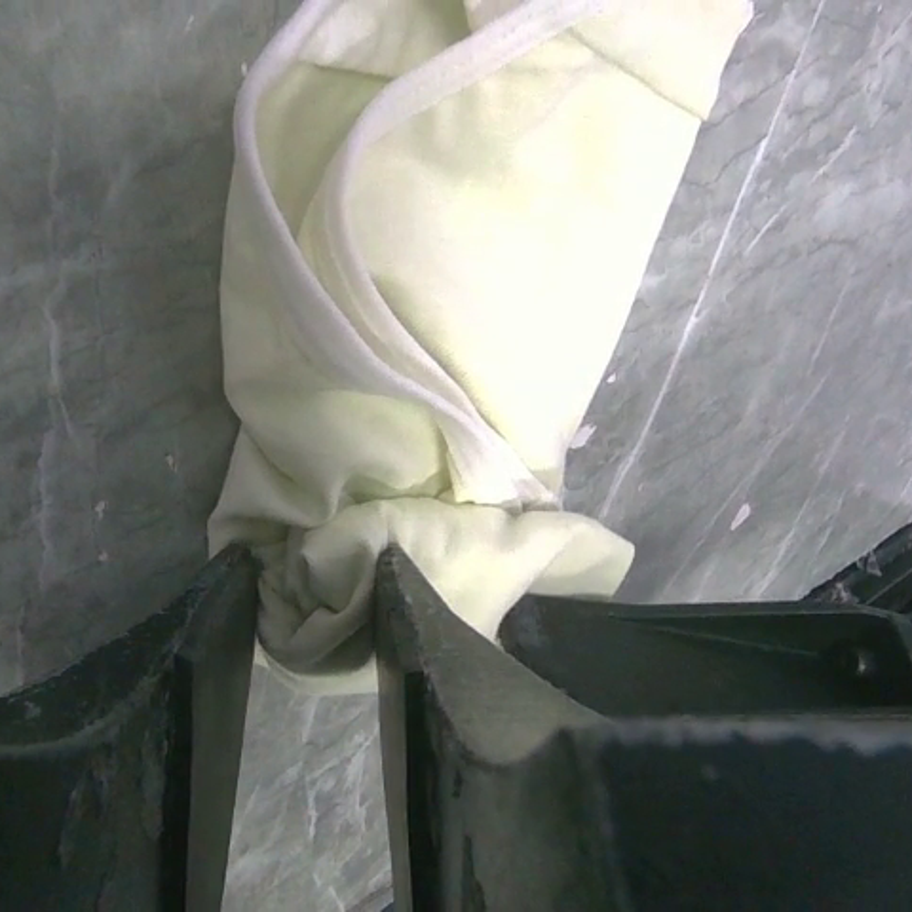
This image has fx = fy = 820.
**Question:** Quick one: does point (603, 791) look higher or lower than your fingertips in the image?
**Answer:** lower

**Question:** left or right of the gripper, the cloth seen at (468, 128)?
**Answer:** right

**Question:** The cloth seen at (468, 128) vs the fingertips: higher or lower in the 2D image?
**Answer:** higher

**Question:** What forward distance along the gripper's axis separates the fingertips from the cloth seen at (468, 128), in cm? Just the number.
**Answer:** 4.5

